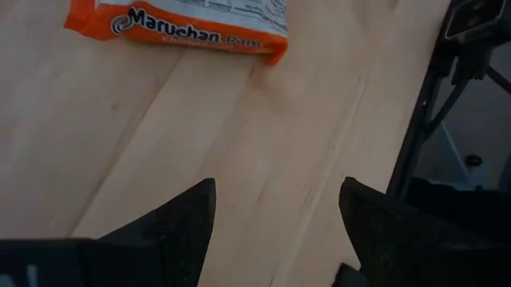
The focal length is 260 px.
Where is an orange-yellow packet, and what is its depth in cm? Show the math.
Position in the image: (229, 25)
Edges: (78, 31), (286, 31)
Size in the image = 286 - 78 = 208 px
Real size ≈ 12.7 cm
Distance = focal length × real size / size in the image = 260 × 12.7 / 208 = 15.9 cm
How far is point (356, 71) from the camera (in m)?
0.223
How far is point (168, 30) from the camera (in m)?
0.153
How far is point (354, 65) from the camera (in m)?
0.223
